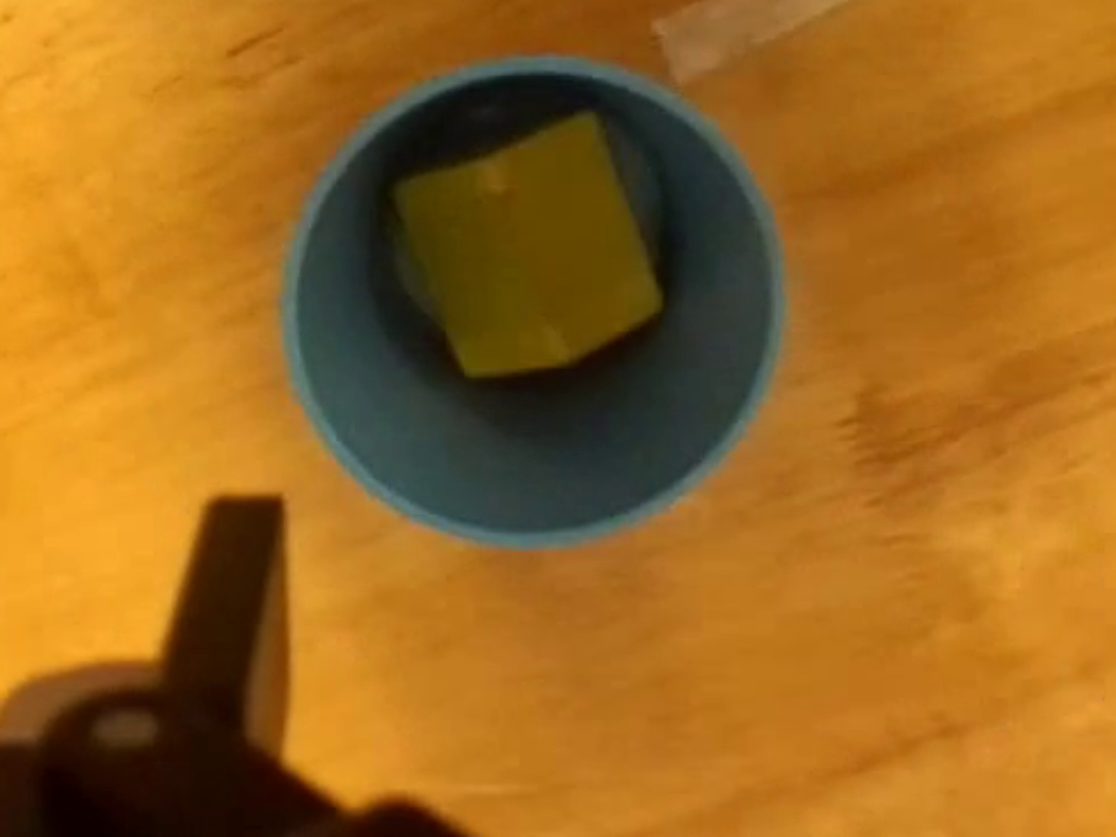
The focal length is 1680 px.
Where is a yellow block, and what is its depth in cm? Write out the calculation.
Pixel: (529, 245)
Edge pixels: (484, 154), (565, 366)
Size in pixels = sqrt((565 - 484)^2 + (366 - 154)^2) = 227 px
Real size: about 4.2 cm
Depth = focal length * real size / size in pixels = 1680 * 4.2 / 227 = 31.1 cm
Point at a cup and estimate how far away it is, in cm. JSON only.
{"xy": [540, 467], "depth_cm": 29.2}
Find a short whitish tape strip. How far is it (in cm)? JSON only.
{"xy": [762, 8], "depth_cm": 34.0}
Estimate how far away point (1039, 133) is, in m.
0.34
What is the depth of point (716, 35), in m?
0.34
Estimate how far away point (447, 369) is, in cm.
33.8
